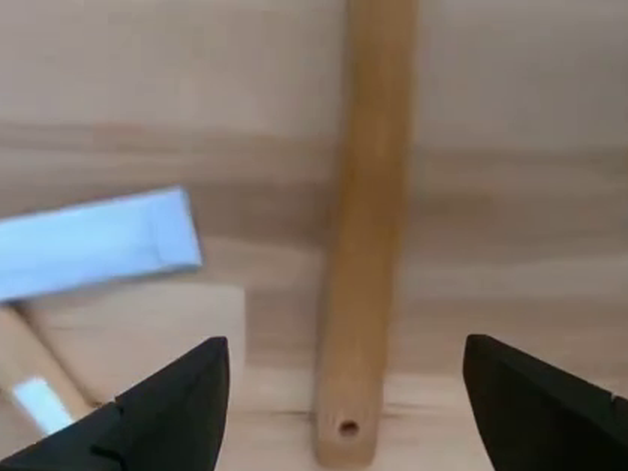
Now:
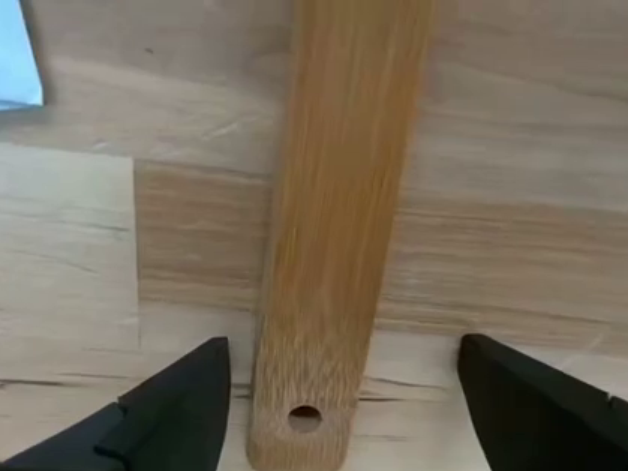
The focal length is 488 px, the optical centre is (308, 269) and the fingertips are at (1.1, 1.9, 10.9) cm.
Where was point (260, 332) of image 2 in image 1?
[318, 378]
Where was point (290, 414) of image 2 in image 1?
[339, 429]
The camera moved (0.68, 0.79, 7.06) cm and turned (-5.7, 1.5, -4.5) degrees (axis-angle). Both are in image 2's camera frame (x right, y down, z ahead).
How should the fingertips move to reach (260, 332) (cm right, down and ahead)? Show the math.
In image 1: (318, 378)
Lens distortion: small
Without the rotation = (318, 378) rotated by (5.7, -1.5, 4.5) degrees = (299, 328)
Shift in x = 299 - 260 = 39 px
Pixels from centre = 299 - 308 = -9 px
Depth = (focal length · move right - pixels from centre · move ahead) / shift = (488 · 0.68 - (-9) · 7.06) / 39 = (331.84 - (-63.54)) / 39 = 395.38 / 39 = 10.1 cm
Right of the camera = (x - centre x) · depth / focal length = (260 - 308) · 10.1 / 488 = -1.0 cm
Down from the camera = (y - centre y) · depth / focal length = (332 - 269) · 10.1 / 488 = 1.3 cm
Offset = (right, down, depth) - fingertips = (-1.0, 1.3, 10.1) - (1.1, 1.9, 10.9) = (-2.1, -0.6, -0.8) cm
Between the fingers? maybe
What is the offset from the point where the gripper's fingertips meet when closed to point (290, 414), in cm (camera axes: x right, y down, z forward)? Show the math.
In image 1: (339, 429)
Lens distortion: small
Without the rotation = (339, 429) rotated by (5.7, -1.5, 4.5) degrees = (315, 378)
Shift in y = 378 - 414 = -36 px
Pixels from centre = 378 - 269 = 109 px
Depth = (focal length · move down - pixels from centre · move ahead) / shift = (488 · 0.79 - 109 · 7.06) / (-36) = (385.52 - 769.54) / (-36) = -384.02 / (-36) = 10.7 cm
Right of the camera = (x - centre x) · depth / focal length = (290 - 308) · 10.7 / 488 = -0.4 cm
Down from the camera = (y - centre y) · depth / focal length = (414 - 269) · 10.7 / 488 = 3.2 cm
Offset = (right, down, depth) - fingertips = (-0.4, 3.2, 10.7) - (1.1, 1.9, 10.9) = (-1.5, 1.3, -0.2) cm
Between the fingers? maybe
